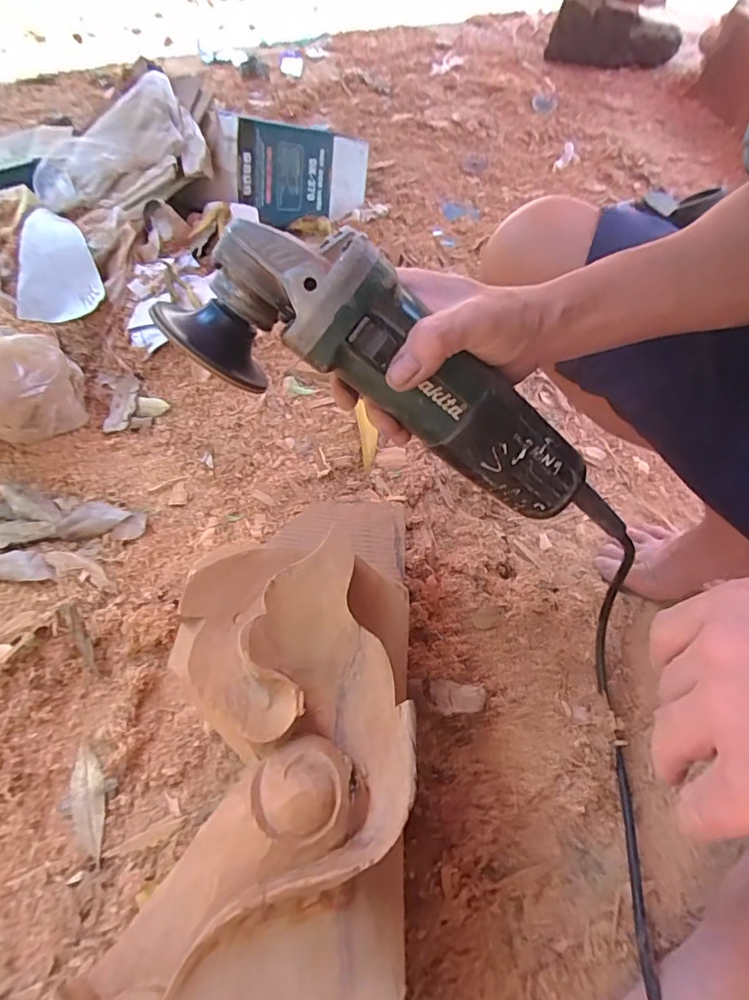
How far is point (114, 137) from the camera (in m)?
0.775
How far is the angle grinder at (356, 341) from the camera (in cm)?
31.9
